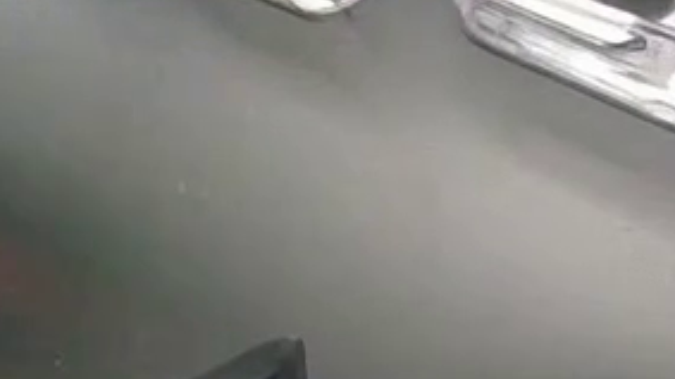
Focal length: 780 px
- Can you see whether the spot at pixel (587,258) or the spot at pixel (41,20) is farther from the camera?
= spot at pixel (41,20)
- is the camera less than 20 centimetres away from the spot at pixel (53,330)
(yes/no)
= No.
- Need the farther of the spot at pixel (609,91) and the spot at pixel (296,46) from the camera.
= spot at pixel (296,46)
- I want to know how far the spot at pixel (363,132) is from the camera. Give it in centimetres. Number only.
= 34.9
- Distance between the spot at pixel (609,91) and the spot at pixel (53,330) please
Give it in centimetres. Number only.
= 27.6
- How far away does the spot at pixel (459,194) sit from the point where this was shot, in centimetres? Number only.
= 32.3
- Distance between the spot at pixel (41,20) and the spot at pixel (296,46) please
Give it in centimetres. Number only.
= 15.2
